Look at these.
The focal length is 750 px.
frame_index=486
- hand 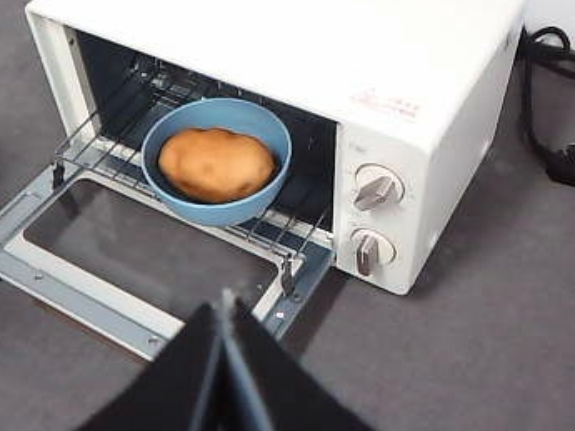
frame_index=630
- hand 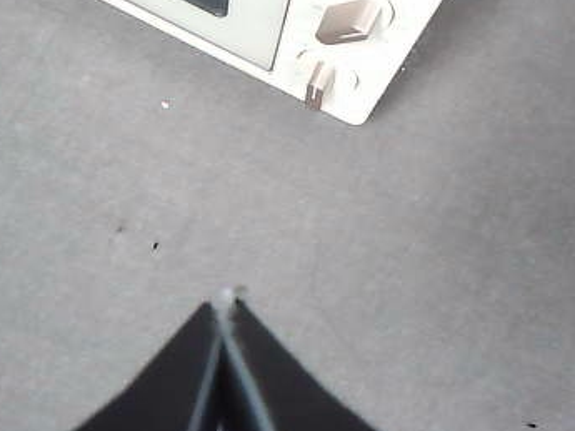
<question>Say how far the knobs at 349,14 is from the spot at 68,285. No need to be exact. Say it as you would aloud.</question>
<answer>twenty-four centimetres</answer>
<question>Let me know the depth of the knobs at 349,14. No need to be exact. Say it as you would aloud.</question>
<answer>thirty-four centimetres</answer>
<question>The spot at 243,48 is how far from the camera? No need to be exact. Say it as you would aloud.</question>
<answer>forty-five centimetres</answer>
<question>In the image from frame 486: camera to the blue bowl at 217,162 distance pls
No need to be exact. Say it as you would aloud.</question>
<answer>fifty-nine centimetres</answer>
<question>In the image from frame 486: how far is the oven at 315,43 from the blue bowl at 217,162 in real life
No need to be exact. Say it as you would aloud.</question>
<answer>twelve centimetres</answer>
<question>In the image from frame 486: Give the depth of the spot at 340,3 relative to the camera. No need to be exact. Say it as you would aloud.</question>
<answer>fifty-nine centimetres</answer>
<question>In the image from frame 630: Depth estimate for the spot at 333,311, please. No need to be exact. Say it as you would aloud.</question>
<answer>forty-seven centimetres</answer>
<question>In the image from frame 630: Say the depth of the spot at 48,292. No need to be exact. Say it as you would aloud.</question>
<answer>forty-five centimetres</answer>
